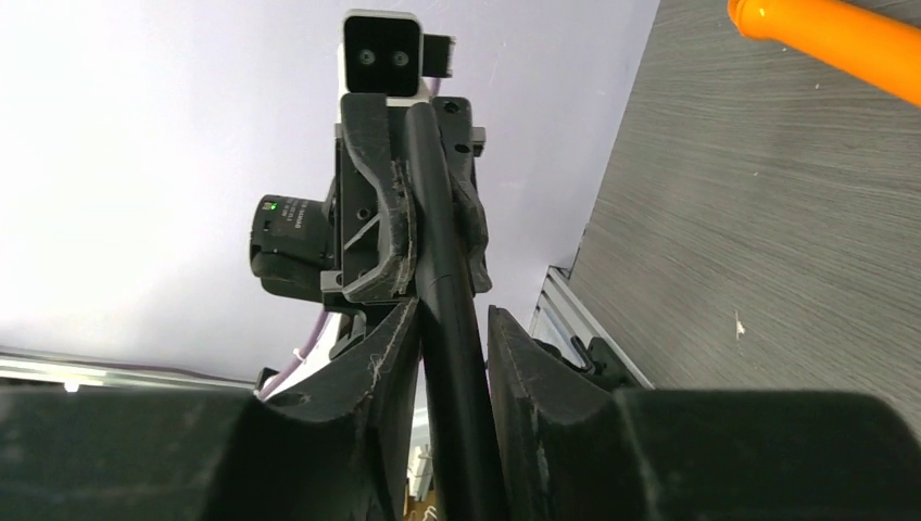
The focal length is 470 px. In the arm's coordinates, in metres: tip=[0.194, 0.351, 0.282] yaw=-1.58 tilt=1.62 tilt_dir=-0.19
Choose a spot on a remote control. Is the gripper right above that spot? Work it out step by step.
Remote control: pixel (448, 315)
Spot straight below the gripper: right of the picture
Error right in the picture: about 0.011 m (measured parallel to the ground, though from here the point appears left of the landing spot)
Error up in the picture: about -0.013 m
Picture right, in the arm's axes = (cos(yaw), sin(yaw)) = (cos(-1.58), sin(-1.58)) = (-0.009, -1.000)
Picture up, in the arm's axes = (-sin(yaw), cos(yaw)) = (1.000, -0.009)
Move = error right * picture right + error up * picture up = 0.011 * (-0.009, -1.000) + (-0.013) * (1.000, -0.009) = (-0.013, -0.011) m
New position = tip + move = (0.194, 0.351) + (-0.013, -0.011) = (0.181, 0.340) m
Distance to move = sqrt((-0.013)^2 + (-0.011)^2) = 0.017 m
Lined up (within 0.02 m)? 0.017 < 0.02, so yes
